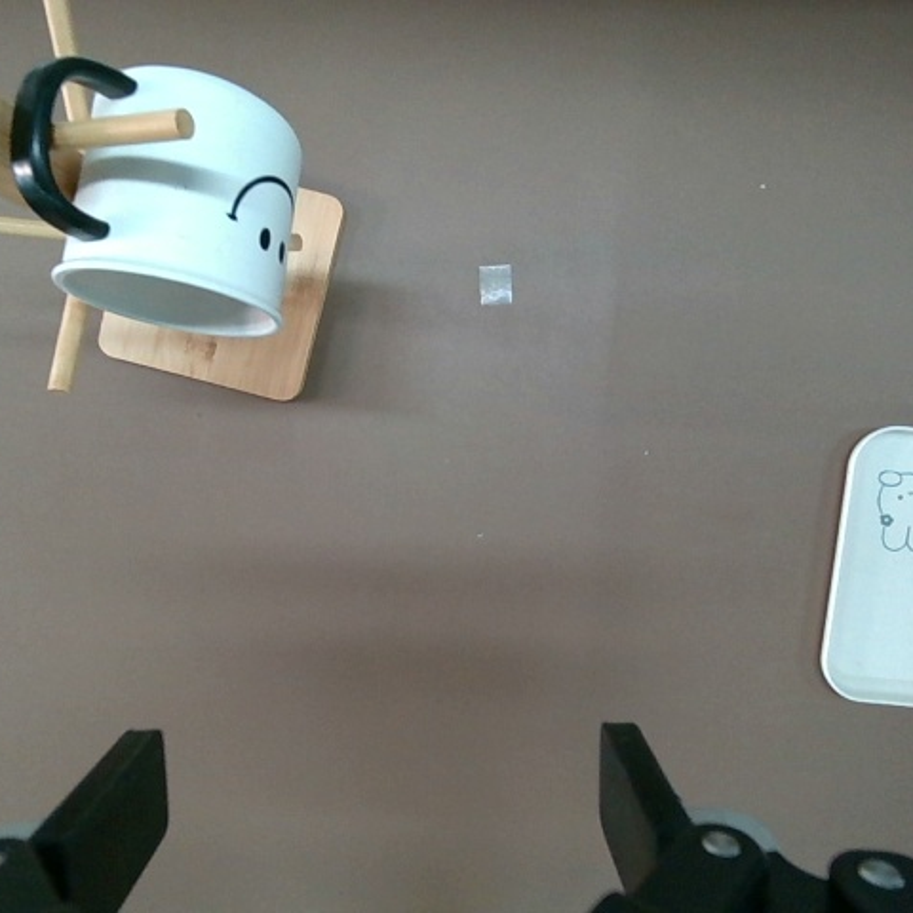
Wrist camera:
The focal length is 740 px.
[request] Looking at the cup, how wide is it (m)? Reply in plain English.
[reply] For the cup, the width is 0.098 metres.
